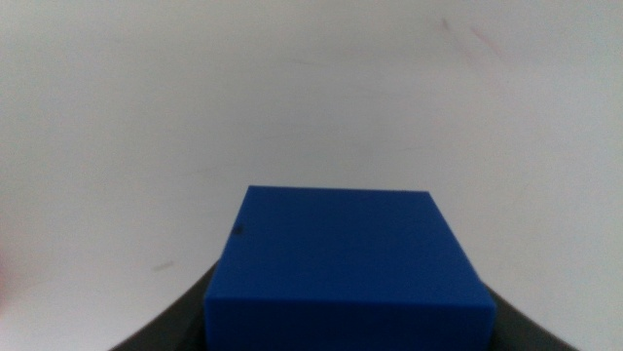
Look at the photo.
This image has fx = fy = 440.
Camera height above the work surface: 10 inches
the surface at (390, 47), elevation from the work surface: 0 inches
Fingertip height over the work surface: 5 inches
